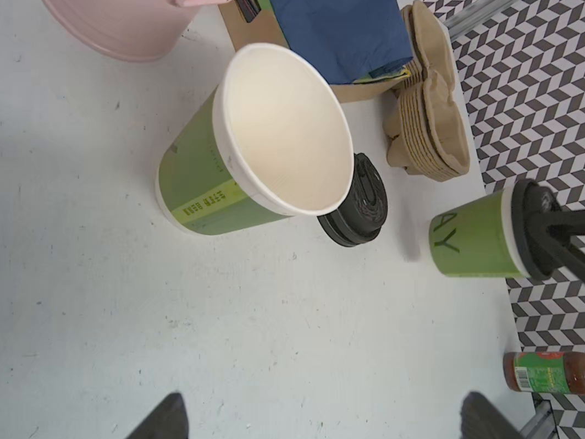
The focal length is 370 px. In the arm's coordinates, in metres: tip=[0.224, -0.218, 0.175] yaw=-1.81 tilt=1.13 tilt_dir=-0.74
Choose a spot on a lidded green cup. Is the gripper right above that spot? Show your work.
Lidded green cup: pixel (470, 237)
Spot straight below the gripper: (94, 394)
Gap right in the picture ≈ 0.295 m
Gap up in the picture ≈ 0.133 m
Picture right, in the arm's axes = (cos(yaw), sin(yaw)) = (cos(-1.81), sin(-1.81)) = (-0.237, -0.972)
Picture up, in the arm's axes = (-sin(yaw), cos(yaw)) = (0.972, -0.237)
Move = gap right · picture right + gap up · picture up = 0.295 · (-0.237, -0.972) + 0.133 · (0.972, -0.237) = (0.059, -0.318) m
Target = tip + move = (0.224, -0.218) + (0.059, -0.318) = (0.283, -0.536) m
Length of the move = √(0.059² + (-0.318)²) = 0.323 m
Lined up (within 0.02 m)? 0.323 ≥ 0.02, so no
